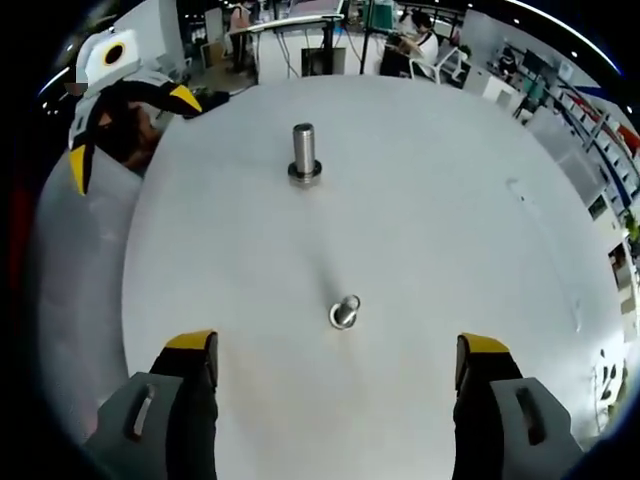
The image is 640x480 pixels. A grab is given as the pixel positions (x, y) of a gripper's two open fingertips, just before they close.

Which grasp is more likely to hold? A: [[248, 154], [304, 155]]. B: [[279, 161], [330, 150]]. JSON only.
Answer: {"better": "B", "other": "finger_hits_object"}

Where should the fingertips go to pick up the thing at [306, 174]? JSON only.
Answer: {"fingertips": [[272, 154], [337, 156]]}

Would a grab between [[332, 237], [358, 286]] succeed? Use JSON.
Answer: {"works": false, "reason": "misses"}

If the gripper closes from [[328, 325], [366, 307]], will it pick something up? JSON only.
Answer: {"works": true}

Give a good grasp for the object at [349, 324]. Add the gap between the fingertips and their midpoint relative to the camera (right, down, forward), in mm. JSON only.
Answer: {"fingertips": [[324, 304], [366, 330]], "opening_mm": 36, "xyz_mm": [13, 53, 146]}

